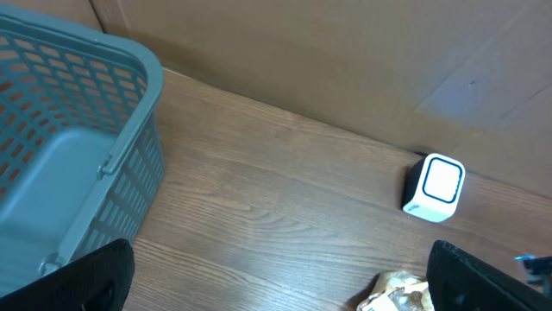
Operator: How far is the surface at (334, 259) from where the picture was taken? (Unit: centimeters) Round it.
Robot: 55
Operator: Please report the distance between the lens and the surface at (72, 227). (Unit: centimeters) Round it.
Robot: 27
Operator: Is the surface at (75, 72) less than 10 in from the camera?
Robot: No.
